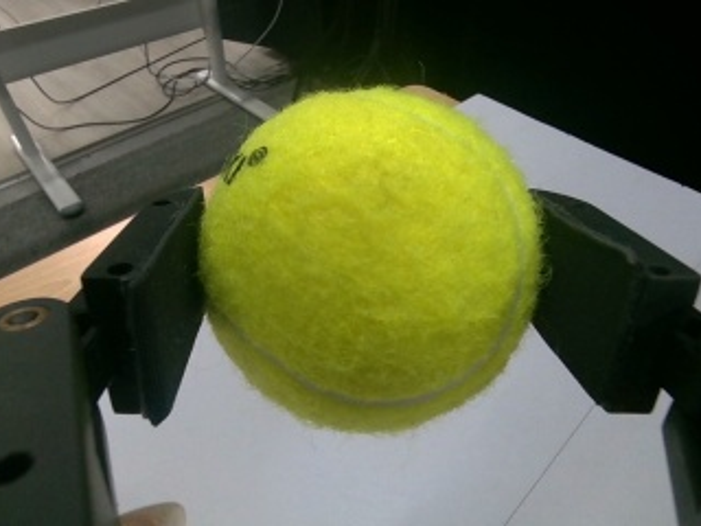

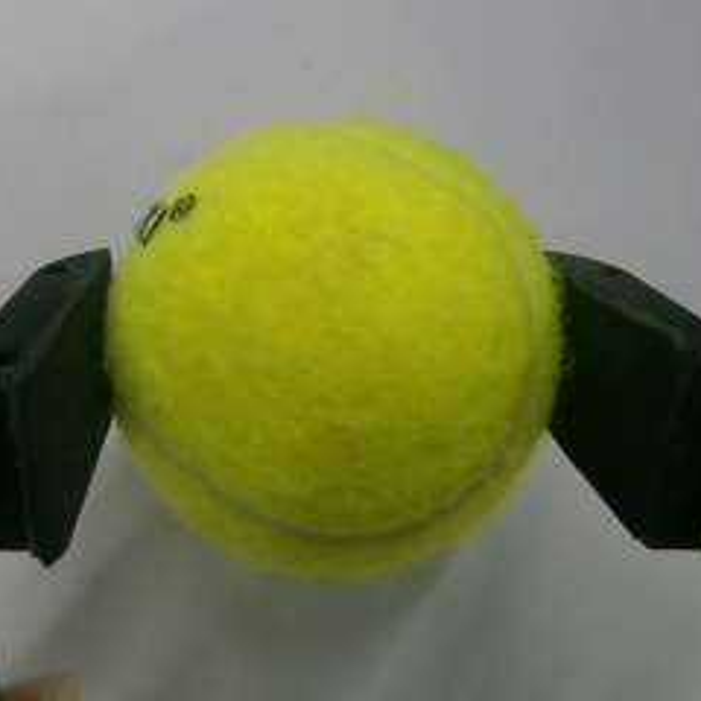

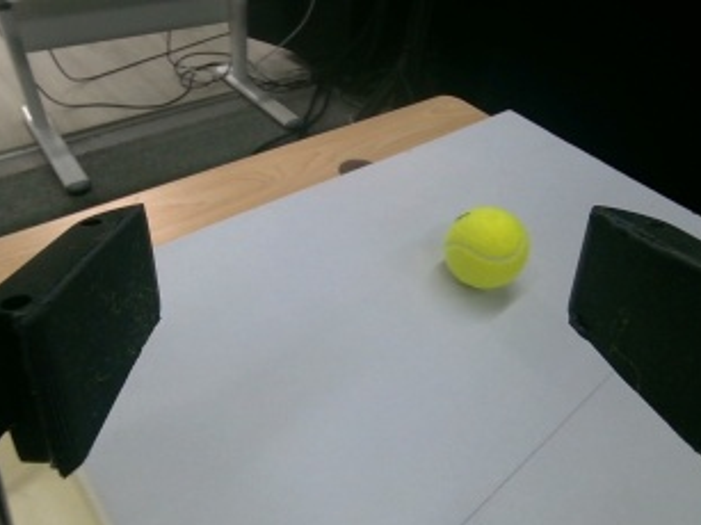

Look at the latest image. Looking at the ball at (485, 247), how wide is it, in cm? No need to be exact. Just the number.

6

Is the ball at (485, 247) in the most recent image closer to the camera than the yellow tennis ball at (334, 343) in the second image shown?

No.

